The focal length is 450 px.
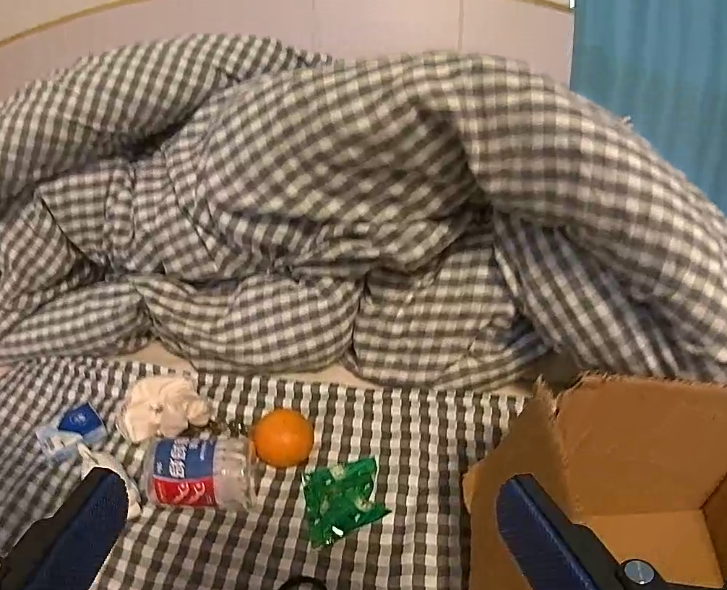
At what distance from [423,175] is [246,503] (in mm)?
322

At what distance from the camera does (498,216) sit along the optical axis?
0.427 meters

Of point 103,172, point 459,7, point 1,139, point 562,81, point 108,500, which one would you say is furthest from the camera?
point 562,81

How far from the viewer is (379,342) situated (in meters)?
0.473

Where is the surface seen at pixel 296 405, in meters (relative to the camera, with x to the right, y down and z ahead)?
(-0.068, 0.113, 0.446)

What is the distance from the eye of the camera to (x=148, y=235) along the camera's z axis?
0.465m

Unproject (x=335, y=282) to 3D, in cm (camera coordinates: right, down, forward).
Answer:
(-2.8, -1.3, 45.8)

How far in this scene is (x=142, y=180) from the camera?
1.548 ft

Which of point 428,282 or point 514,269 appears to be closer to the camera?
point 514,269

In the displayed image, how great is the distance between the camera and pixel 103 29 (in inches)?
40.58

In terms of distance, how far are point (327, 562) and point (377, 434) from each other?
14.4 cm

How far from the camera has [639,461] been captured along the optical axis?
0.292 meters

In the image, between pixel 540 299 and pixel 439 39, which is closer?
pixel 540 299

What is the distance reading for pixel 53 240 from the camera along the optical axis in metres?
0.451

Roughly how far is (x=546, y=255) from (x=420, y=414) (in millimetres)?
195

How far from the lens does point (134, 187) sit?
47.8 centimetres

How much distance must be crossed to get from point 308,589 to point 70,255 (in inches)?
18.63

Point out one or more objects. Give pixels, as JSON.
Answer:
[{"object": "open cardboard box", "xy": [676, 554]}, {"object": "blue curtain", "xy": [712, 77]}]
